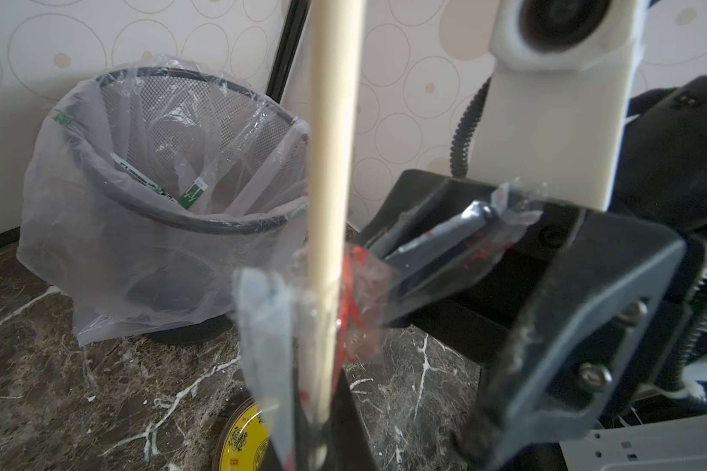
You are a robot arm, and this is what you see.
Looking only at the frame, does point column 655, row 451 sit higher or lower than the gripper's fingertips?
Lower.
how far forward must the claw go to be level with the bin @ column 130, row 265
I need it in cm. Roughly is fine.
13 cm.
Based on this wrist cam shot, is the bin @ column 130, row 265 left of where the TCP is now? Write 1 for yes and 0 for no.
1
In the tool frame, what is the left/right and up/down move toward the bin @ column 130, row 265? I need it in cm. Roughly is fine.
15 cm left and 5 cm down.
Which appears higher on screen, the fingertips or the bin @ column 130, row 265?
The bin @ column 130, row 265.
